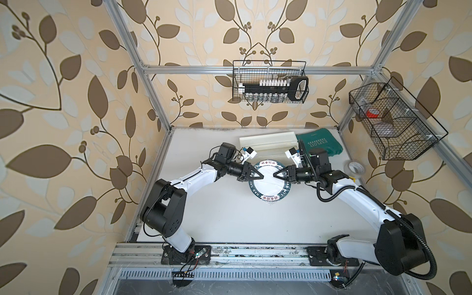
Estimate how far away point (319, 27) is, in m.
0.799
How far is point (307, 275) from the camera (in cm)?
71.4
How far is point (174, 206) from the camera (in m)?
0.458
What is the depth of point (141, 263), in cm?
74.2
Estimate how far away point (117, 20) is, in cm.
75.9
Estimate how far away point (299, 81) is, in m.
0.824
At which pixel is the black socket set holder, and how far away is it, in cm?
(296, 88), 85.6 cm
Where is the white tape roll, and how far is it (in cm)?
(353, 168), 102.4 cm
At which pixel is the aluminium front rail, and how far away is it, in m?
(121, 256), 0.767 m
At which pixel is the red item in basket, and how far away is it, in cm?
(373, 113), 82.4 cm
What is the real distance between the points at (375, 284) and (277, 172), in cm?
55.9
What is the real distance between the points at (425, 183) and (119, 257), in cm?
127.1
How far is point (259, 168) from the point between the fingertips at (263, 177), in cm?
4.2
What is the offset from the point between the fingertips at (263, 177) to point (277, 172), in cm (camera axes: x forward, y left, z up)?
-1.2, -5.8, 2.4
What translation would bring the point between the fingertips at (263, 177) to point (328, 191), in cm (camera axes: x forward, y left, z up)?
-16.8, -20.2, -1.6
